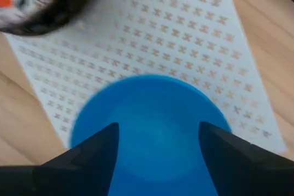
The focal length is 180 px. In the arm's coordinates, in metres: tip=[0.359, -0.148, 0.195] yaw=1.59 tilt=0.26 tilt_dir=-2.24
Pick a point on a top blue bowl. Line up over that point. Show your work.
Top blue bowl: at (150, 119)
Going straight down, the gripper lands at: (165, 110)
Gap right in the picture ≈ -0.013 m
Gap up in the picture ≈ -0.009 m
Picture right, in the arm's axes = (cos(yaw), sin(yaw)) = (cos(1.59), sin(1.59)) = (-0.019, 1.000)
Picture up, in the arm's axes = (-sin(yaw), cos(yaw)) = (-1.000, -0.019)
Move = gap right · picture right + gap up · picture up = -0.013 · (-0.019, 1.000) + (-0.009) · (-1.000, -0.019) = (0.009, -0.013) m
New position = tip + move = (0.359, -0.148) + (0.009, -0.013) = (0.368, -0.161) m
Distance to move = √(0.009² + (-0.013)²) = 0.016 m
Lined up before the move (within 0.02 m)? 0.016 < 0.02, so yes
